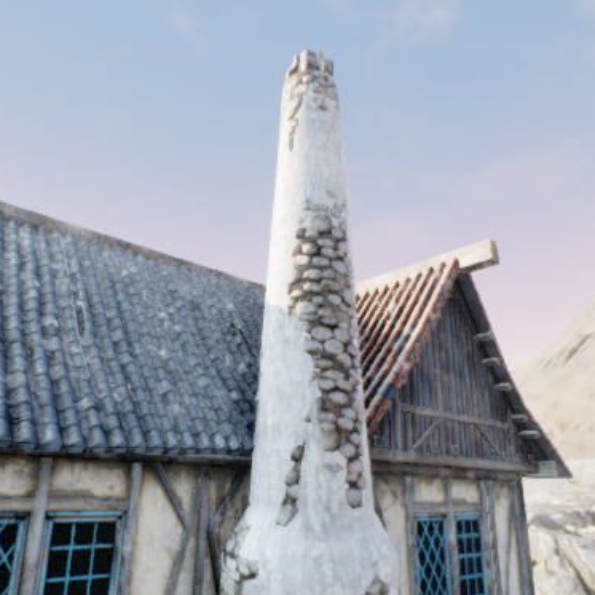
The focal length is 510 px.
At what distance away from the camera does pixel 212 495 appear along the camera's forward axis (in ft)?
17.2

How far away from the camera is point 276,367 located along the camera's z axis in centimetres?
523

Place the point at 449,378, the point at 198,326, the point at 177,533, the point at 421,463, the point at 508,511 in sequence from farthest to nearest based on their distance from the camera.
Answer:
the point at 508,511 → the point at 449,378 → the point at 198,326 → the point at 421,463 → the point at 177,533

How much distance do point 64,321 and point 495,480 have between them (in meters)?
6.53

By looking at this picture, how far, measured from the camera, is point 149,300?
658 cm

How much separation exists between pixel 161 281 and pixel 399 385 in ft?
11.7

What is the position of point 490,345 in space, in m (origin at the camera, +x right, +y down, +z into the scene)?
(2.86, 0.75, 8.01)

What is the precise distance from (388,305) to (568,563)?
86.9 feet

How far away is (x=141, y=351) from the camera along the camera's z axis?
558 cm

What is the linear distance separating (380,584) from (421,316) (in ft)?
11.7

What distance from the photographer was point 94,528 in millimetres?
4342

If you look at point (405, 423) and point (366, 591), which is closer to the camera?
point (366, 591)

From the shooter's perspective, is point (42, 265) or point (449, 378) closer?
point (42, 265)

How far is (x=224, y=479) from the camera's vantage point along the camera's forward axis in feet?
17.7

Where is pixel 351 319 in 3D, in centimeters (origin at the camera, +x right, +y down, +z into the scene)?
(55, 26, 557)

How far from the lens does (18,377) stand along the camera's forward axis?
13.7 ft

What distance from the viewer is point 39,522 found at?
158 inches

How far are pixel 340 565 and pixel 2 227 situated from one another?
5472 mm

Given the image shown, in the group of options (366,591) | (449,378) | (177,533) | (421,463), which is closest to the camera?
(366,591)

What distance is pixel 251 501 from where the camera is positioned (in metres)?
5.02

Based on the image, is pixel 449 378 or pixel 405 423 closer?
pixel 405 423

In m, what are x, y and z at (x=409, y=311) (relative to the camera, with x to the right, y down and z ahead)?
(1.53, 0.22, 7.36)

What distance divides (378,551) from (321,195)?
3.72m
